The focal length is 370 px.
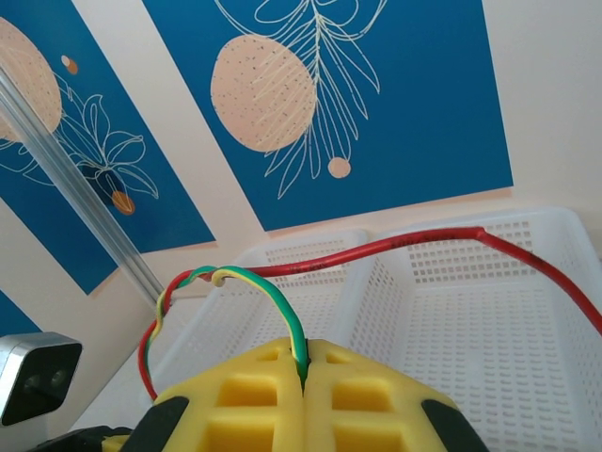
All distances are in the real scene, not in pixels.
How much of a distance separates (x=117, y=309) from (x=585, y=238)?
34.85 inches

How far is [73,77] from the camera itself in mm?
652

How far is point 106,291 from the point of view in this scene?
0.840 metres

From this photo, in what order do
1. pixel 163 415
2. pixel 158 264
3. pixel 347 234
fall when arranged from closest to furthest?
pixel 163 415 → pixel 347 234 → pixel 158 264

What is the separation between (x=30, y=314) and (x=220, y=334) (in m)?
0.396

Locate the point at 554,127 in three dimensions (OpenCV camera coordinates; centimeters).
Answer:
(30.8, -11.9, 44.1)

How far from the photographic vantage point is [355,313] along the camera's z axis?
46.0 cm

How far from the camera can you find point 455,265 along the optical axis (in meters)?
0.541

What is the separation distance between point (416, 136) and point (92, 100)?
56.9 cm

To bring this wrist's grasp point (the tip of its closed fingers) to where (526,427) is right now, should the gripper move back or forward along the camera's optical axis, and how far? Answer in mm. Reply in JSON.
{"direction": "forward", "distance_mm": 267}

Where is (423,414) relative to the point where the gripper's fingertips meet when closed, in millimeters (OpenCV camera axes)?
(19, -3, -34)

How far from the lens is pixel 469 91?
1.481ft

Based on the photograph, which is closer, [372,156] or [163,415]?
[163,415]

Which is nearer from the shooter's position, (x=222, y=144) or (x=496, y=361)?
(x=496, y=361)

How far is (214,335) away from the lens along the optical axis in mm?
598

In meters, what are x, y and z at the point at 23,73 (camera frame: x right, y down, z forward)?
(-0.520, -0.286, 0.689)

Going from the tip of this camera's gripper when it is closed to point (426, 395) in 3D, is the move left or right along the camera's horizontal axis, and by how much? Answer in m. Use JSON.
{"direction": "right", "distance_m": 0.021}

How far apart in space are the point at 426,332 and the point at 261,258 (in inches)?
13.12

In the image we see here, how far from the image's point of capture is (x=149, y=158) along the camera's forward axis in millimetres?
701

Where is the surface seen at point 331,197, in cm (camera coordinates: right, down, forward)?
(5.3, -4.7, 60.8)

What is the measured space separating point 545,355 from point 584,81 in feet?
1.011

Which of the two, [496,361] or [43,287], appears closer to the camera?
[496,361]

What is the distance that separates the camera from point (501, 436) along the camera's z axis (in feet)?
1.189

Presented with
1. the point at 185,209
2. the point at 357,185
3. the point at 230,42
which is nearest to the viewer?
the point at 230,42

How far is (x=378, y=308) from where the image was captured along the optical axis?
1.653ft

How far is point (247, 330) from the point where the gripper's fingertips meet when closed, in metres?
0.585

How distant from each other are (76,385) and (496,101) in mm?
897
